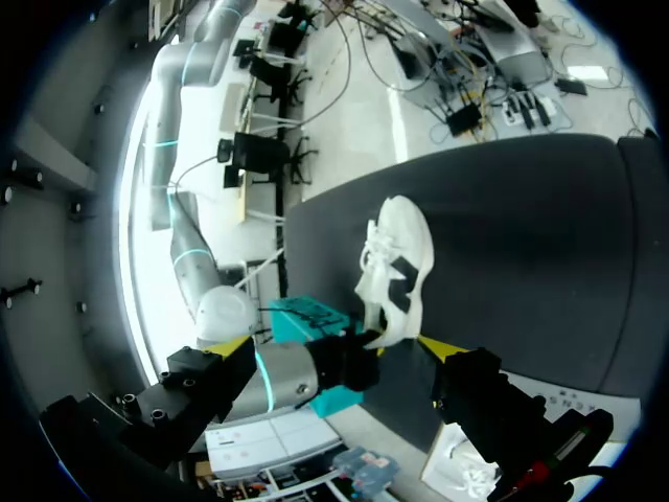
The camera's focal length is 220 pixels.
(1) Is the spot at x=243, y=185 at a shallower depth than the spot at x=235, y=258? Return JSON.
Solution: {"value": true}
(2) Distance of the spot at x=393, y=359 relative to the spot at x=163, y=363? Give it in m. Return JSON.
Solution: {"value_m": 3.75}
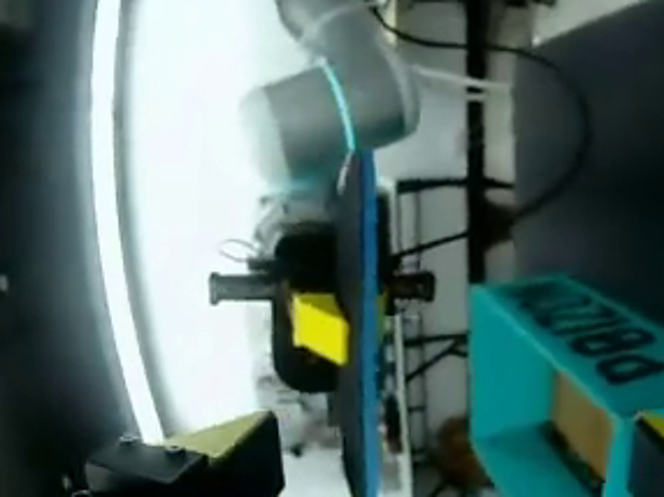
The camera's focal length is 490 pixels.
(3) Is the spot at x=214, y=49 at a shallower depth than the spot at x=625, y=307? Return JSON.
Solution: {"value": false}
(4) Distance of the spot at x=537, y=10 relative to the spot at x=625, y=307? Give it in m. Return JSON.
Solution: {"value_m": 2.17}
